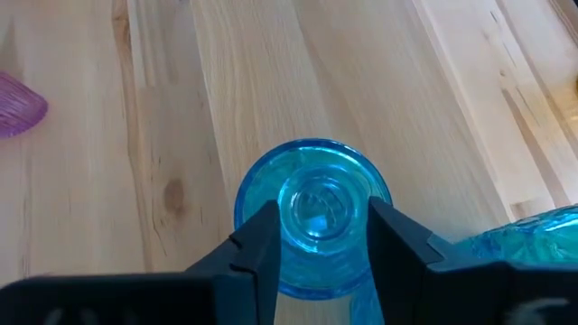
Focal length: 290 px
distance from camera to the cyan vase near (311, 217)?
Somewhere near 11.1 cm.
distance from camera to the point at (415, 166)?
Somewhere near 22.0 cm.
distance from camera to the point at (495, 238)?
Somewhere near 17.1 cm.
distance from camera to the point at (212, 33)?
Somewhere near 23.6 cm.
distance from camera to the point at (243, 208)?
Somewhere near 11.9 cm.
distance from camera to the point at (413, 30)?
Somewhere near 25.3 cm.
Under 10 cm from the camera, the point at (112, 99)? Write 1 for yes and 0 for no.
0
Distance from camera to the point at (208, 228): does it exceed 20 cm? Write 1 for yes and 0 for no.
1
